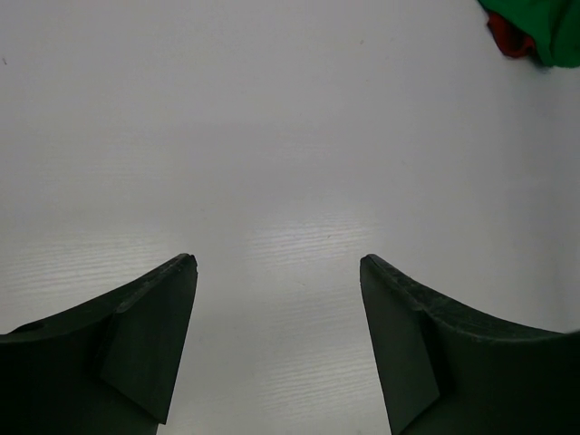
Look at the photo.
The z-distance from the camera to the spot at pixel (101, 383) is 8 centimeters.
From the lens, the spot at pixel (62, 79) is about 32 centimeters away.
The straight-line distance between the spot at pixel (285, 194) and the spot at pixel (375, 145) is 12 centimeters.
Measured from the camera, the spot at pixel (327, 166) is 38 centimeters away.
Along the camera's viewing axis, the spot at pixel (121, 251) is 31 centimeters out.
